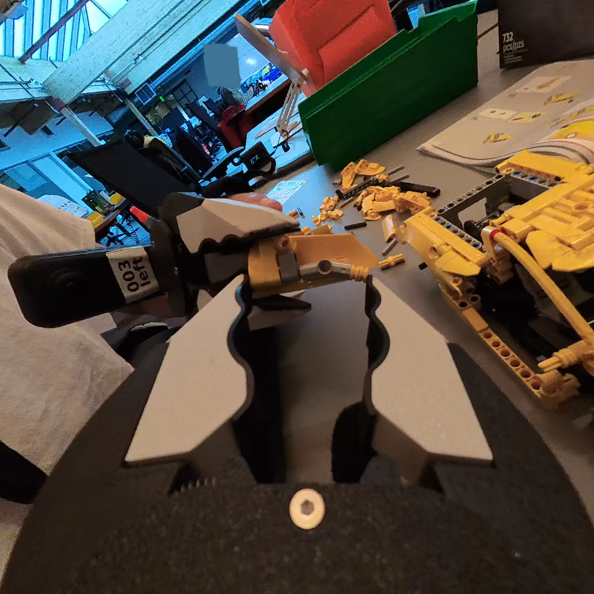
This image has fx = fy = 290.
The spot at column 107, row 14 or the spot at column 542, row 197, farther from camera?
the spot at column 107, row 14

The spot at column 309, row 353 from the spot at column 107, row 14, distance?
about 738.8 centimetres

What's the range from the camera to the spot at column 420, row 268?
about 24.0 centimetres

